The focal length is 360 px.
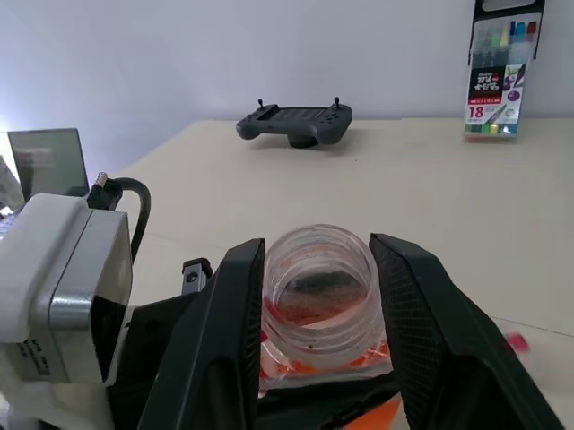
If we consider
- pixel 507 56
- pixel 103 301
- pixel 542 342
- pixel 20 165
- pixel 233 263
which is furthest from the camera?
pixel 20 165

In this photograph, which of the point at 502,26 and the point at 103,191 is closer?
the point at 103,191

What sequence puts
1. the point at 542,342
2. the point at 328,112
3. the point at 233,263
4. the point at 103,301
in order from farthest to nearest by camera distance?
the point at 328,112, the point at 542,342, the point at 103,301, the point at 233,263

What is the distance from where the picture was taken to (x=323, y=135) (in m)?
0.55

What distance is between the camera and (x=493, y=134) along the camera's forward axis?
488 millimetres

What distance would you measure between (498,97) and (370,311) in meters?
0.50

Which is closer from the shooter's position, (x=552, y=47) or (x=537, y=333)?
(x=537, y=333)

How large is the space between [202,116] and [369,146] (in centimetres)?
46.9

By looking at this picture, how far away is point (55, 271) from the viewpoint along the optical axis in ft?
0.30

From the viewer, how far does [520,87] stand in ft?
1.52

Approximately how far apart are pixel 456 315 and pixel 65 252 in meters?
0.10

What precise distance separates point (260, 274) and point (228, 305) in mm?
18

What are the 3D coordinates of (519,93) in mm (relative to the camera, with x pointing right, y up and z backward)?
(312, 159, -464)

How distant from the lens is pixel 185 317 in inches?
2.55

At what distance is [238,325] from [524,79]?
0.55 meters

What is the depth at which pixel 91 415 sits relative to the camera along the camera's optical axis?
112 millimetres

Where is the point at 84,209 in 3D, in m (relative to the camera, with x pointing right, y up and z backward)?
(-0.062, 0.001, -0.108)

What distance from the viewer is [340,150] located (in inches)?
23.06

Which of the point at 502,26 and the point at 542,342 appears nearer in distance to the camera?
the point at 542,342

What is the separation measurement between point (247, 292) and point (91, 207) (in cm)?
7.3

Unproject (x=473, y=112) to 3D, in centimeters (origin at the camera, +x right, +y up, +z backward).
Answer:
(26.7, 14.3, -49.4)

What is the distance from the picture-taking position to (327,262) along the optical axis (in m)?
0.11

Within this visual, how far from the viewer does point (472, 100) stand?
19.38 inches
